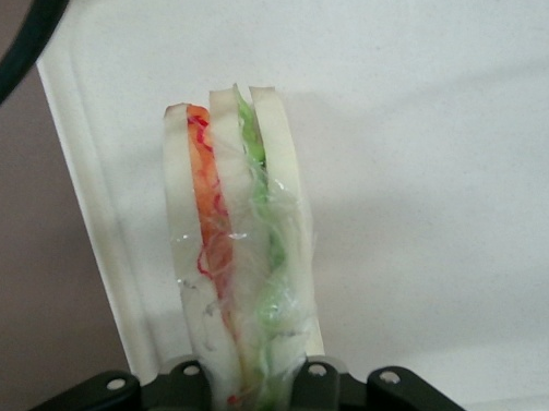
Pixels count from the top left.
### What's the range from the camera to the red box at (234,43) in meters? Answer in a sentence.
This image doesn't seem to have a red box in it.

### Give the pixel coordinates of the tray.
(484,98)

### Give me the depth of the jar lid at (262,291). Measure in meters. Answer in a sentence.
I can't spot any jar lid.

